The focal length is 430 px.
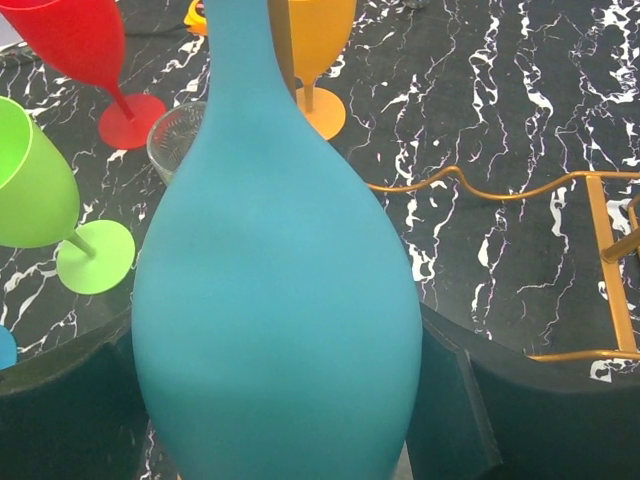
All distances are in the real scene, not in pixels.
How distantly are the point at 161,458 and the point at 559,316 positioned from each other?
0.338 m

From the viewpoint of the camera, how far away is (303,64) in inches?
13.97

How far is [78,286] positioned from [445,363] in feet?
1.235

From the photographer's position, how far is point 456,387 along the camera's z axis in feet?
0.270

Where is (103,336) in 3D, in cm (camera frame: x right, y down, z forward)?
(-4.8, 2.1, 9.1)

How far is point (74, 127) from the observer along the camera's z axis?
1.480 feet

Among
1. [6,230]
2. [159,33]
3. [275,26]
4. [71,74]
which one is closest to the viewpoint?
[275,26]

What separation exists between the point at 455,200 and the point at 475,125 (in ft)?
0.302

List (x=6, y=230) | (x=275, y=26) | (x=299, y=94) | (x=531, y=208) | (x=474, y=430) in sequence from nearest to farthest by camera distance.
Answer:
(x=474, y=430) → (x=275, y=26) → (x=6, y=230) → (x=531, y=208) → (x=299, y=94)

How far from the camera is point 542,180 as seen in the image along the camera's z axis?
16.65 inches

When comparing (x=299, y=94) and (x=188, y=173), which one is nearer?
(x=188, y=173)

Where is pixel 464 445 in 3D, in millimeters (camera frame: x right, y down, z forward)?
(26, 37, 80)

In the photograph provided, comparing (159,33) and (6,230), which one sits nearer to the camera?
(6,230)

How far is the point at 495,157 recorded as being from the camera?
433 millimetres

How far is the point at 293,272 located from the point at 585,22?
583 mm

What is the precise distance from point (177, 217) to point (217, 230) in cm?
1.0

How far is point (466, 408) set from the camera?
7.8 centimetres

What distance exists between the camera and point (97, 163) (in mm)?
432

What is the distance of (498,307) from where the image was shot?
0.371m

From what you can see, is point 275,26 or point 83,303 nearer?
point 275,26

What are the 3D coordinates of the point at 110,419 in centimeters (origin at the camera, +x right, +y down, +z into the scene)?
(-4.4, 3.8, 8.7)

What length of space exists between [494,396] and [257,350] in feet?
0.131

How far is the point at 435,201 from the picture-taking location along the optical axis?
413 millimetres
